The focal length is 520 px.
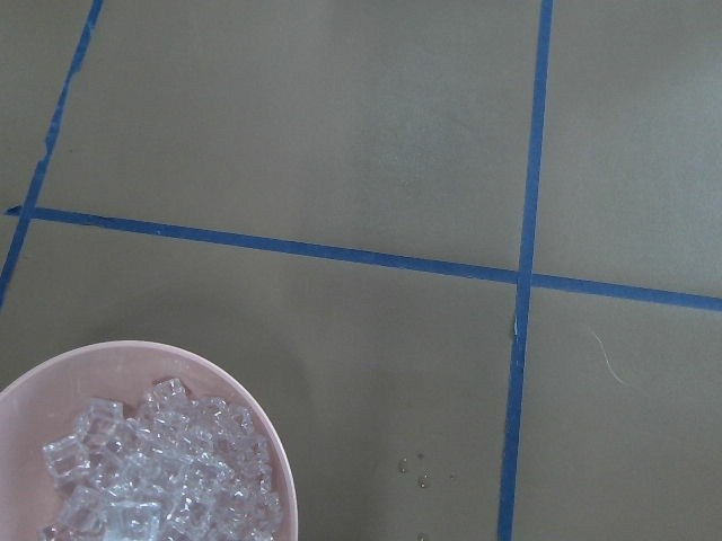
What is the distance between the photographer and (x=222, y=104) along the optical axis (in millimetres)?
447

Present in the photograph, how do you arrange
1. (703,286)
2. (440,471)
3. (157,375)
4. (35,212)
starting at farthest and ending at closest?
(35,212) > (703,286) > (440,471) > (157,375)

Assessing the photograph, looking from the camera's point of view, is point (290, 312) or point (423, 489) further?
point (290, 312)

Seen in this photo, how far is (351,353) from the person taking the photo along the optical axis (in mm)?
390

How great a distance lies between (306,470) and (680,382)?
278 millimetres

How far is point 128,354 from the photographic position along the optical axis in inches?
12.36

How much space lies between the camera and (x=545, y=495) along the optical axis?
1.187 ft

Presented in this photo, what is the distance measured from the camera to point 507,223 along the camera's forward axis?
411 millimetres

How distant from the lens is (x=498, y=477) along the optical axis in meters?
0.366

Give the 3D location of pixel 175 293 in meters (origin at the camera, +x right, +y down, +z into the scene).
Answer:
(-0.146, 0.019, 0.406)

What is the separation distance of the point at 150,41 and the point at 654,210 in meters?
0.451

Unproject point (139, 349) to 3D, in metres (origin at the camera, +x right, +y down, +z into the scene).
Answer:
(-0.131, 0.048, 0.307)

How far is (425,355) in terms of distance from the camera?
388mm

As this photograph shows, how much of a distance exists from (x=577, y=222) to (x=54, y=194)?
42.4cm

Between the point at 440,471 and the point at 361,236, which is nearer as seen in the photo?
the point at 440,471

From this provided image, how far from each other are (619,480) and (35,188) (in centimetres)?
50.4

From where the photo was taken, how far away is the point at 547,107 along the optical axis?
1.429 feet

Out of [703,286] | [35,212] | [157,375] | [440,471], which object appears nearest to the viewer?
[157,375]

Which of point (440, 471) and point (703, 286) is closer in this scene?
point (440, 471)

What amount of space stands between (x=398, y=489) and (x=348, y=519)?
40mm

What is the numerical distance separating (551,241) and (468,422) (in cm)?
15.2

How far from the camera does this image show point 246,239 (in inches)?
16.35

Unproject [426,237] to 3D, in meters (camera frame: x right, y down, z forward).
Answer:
(0.051, -0.025, 0.411)
